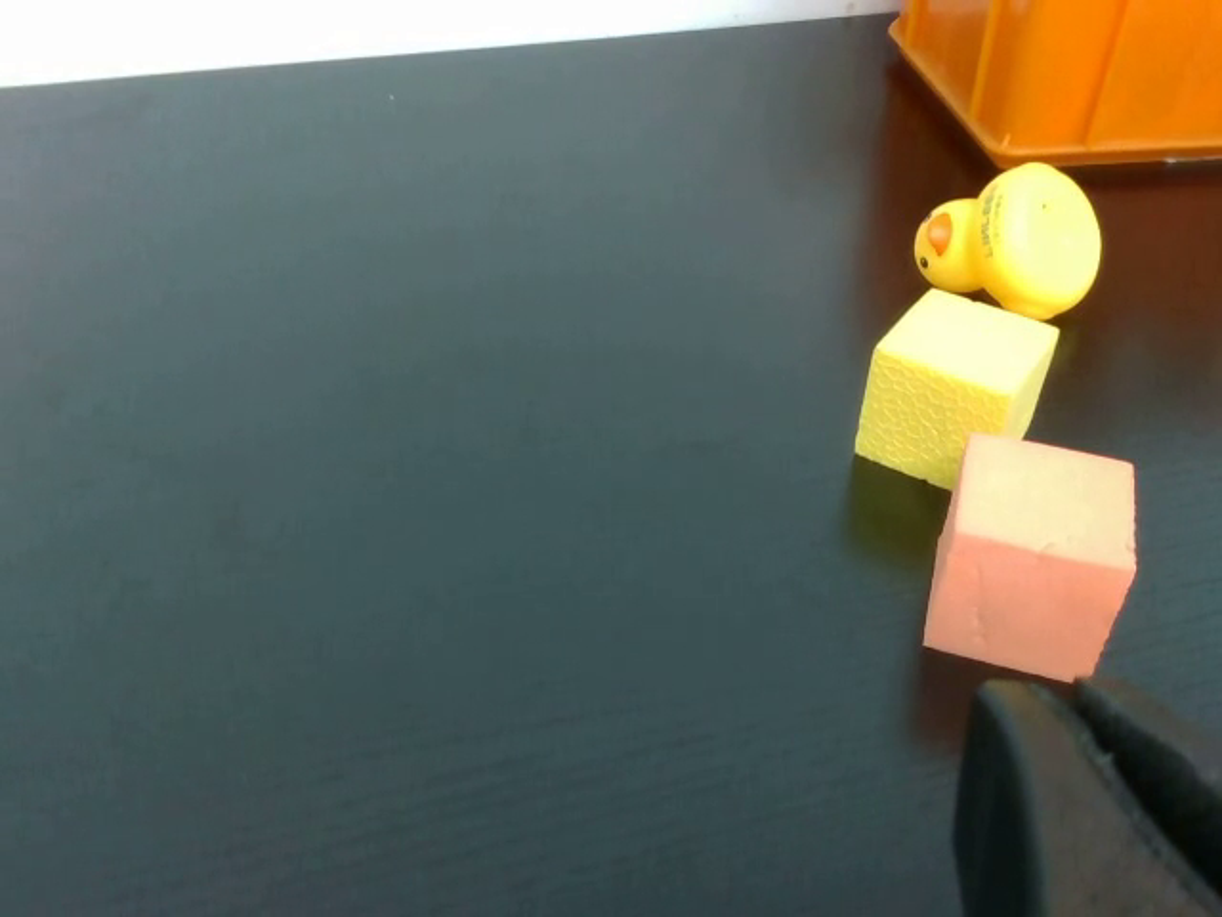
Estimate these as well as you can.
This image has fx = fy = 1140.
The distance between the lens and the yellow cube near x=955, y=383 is 26.7 cm.
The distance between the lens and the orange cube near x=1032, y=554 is 22.5 cm.
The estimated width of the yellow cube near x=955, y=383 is 4.3 cm.
